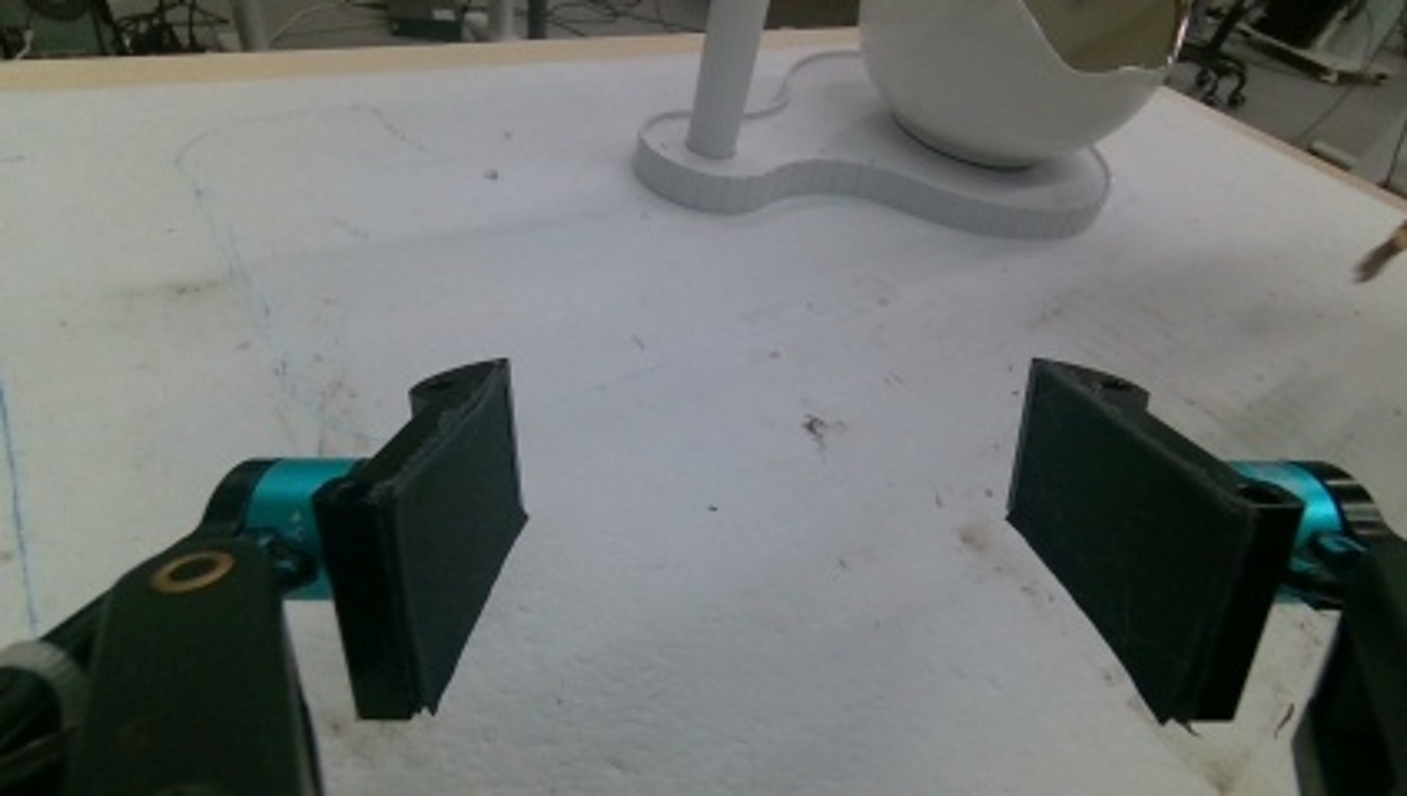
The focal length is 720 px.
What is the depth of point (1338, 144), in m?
2.66
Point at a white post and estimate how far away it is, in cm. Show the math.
Pixel: (721, 104)
Edges: (701, 71), (753, 82)
Size in pixels = sqrt((753 - 701)^2 + (82 - 71)^2) = 53 px
Real size ≈ 2.0 cm
Distance from the camera = focal length * real size / size in pixels = 720 * 2.0 / 53 = 27.2 cm
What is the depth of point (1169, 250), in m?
0.34
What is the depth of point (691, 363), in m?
0.22
